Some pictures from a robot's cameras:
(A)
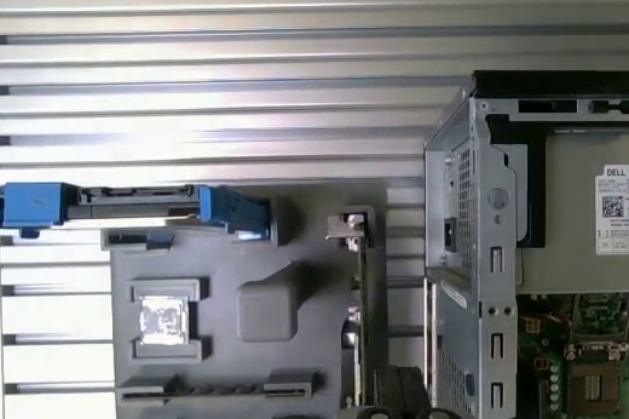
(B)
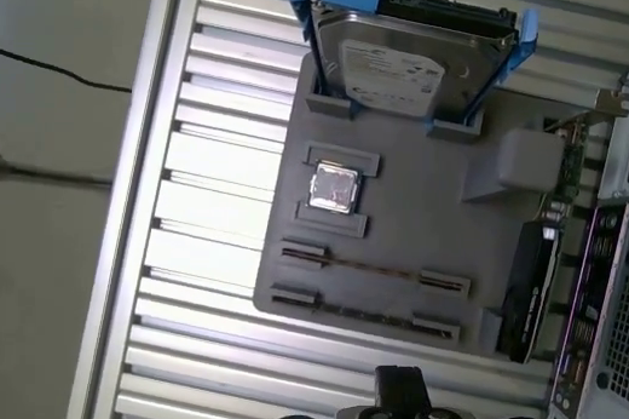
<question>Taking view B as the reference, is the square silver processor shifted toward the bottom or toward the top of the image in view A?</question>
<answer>toward the bottom</answer>
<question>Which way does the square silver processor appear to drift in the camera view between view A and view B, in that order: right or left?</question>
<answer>right</answer>
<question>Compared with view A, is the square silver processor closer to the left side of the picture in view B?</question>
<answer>no</answer>
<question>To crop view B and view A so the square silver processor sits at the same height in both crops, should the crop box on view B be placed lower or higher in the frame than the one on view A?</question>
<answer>higher</answer>
